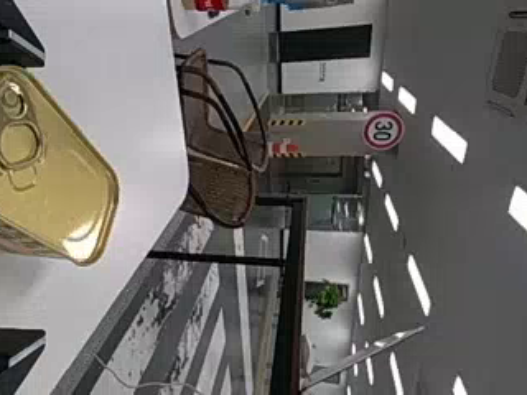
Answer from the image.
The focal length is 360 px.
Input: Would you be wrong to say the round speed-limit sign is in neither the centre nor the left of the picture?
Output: No
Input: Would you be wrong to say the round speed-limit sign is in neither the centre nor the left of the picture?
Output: No
